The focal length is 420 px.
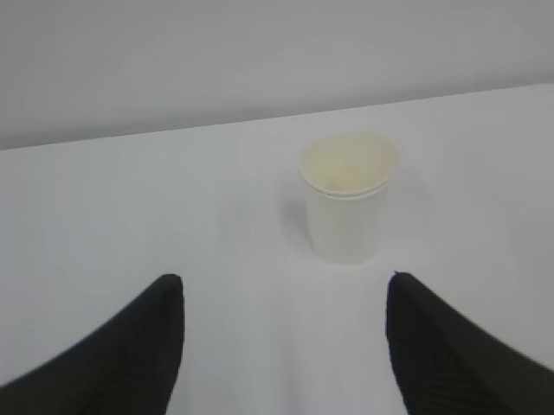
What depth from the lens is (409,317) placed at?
0.103m

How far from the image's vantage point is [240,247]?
1.135 ft

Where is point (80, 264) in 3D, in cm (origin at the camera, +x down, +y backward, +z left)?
(5.7, -34.4, 15.8)

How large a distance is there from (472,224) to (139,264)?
269 mm

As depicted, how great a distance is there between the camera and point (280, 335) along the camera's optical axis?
286 millimetres

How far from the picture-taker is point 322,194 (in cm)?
27.3

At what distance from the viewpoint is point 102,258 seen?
34.7 centimetres

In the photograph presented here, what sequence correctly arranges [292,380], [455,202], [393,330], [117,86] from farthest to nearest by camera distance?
[117,86]
[455,202]
[292,380]
[393,330]

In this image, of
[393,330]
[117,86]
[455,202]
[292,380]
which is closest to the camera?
[393,330]

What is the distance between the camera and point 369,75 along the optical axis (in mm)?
486

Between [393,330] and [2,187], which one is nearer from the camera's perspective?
[393,330]

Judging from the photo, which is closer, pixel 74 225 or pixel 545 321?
pixel 545 321

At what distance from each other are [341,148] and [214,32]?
210mm

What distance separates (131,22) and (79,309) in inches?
10.68

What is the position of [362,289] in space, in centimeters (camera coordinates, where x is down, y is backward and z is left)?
(6.9, -30.9, -6.2)

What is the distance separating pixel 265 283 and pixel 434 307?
0.231 meters

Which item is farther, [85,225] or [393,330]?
[85,225]

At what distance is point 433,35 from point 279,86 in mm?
173

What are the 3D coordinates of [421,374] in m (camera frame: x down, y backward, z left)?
(0.040, -0.095, -0.032)

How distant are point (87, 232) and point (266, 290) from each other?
169mm

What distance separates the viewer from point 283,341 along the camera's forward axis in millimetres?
283

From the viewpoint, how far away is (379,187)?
10.66 inches

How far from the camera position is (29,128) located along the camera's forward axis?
19.23 inches
